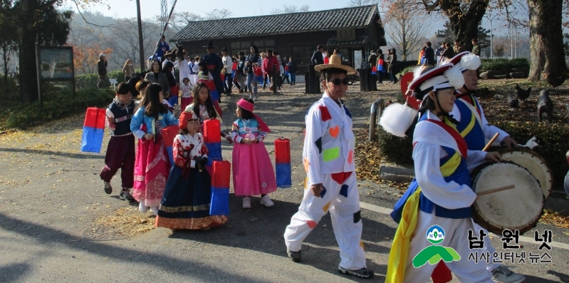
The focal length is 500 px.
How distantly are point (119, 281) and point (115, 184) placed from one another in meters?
3.98

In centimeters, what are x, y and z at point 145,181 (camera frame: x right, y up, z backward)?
(-178, -51, -645)

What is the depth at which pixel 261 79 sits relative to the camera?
22.0m

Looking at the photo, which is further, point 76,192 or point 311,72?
point 311,72

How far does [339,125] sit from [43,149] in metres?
10.1

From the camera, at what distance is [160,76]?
1108cm

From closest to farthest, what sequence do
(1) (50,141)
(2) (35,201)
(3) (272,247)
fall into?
1. (3) (272,247)
2. (2) (35,201)
3. (1) (50,141)

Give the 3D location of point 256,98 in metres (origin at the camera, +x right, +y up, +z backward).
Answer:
(-1.01, 1.58, -18.30)

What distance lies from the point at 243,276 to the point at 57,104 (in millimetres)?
15452

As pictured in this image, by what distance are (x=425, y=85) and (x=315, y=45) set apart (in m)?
29.8

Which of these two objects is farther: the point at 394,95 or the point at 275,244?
the point at 394,95

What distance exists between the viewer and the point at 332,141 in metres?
4.46

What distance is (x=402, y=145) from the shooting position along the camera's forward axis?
7.86m

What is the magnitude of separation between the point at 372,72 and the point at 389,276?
16.7 meters

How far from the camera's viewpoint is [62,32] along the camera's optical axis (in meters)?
22.0

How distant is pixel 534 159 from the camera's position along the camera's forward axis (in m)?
3.73

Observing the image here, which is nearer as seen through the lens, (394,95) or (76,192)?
(76,192)

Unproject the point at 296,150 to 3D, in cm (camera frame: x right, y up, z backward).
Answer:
(24, -17, -1012)

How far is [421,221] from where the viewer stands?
3494 mm

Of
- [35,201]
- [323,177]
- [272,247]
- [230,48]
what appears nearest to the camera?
[323,177]

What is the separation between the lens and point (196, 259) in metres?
5.10

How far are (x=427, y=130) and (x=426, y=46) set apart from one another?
58.2 feet

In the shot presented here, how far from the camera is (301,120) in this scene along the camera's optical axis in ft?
44.6
